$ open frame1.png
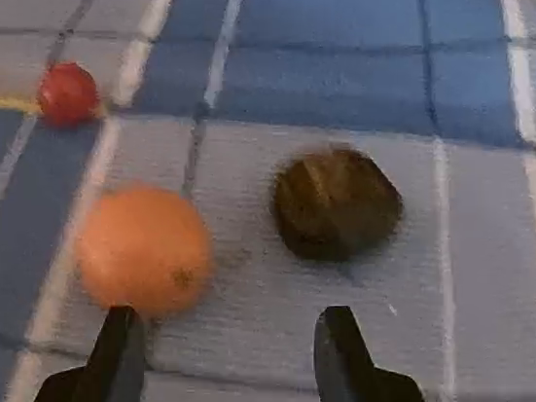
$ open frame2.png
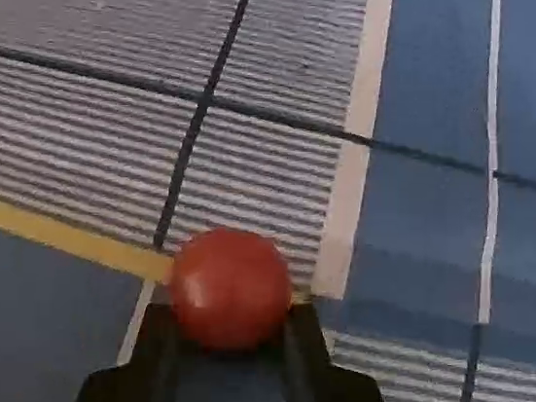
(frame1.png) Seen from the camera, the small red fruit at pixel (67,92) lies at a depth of 23.5 centimetres.
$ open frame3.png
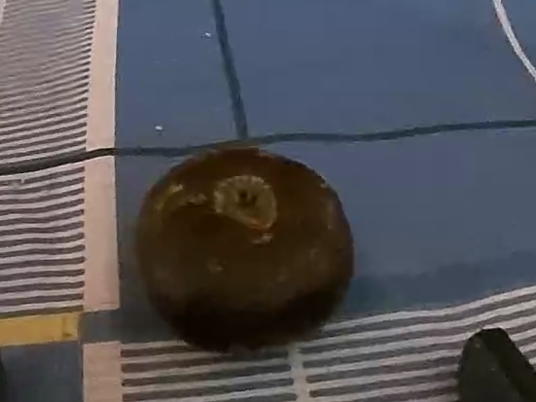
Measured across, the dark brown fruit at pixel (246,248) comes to 4.1 centimetres.
